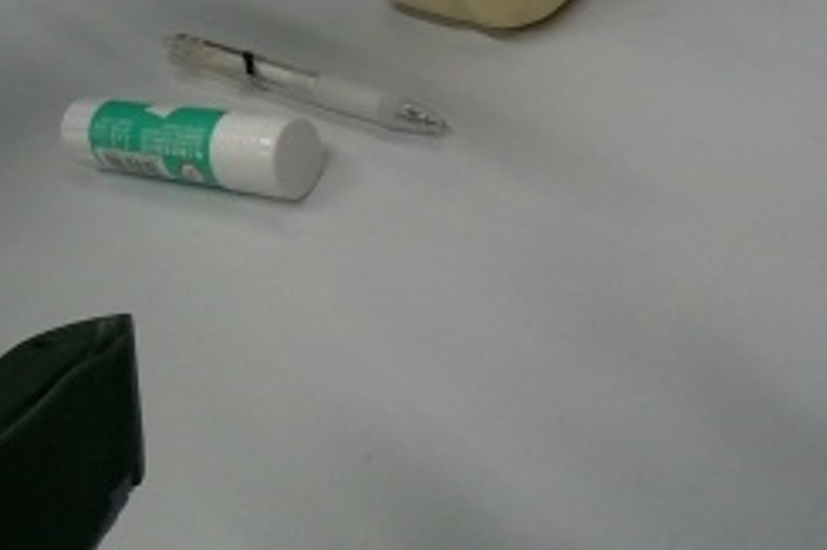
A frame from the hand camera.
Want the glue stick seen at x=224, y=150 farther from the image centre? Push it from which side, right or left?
Right.
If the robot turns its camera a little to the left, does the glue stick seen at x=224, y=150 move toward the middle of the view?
Yes.
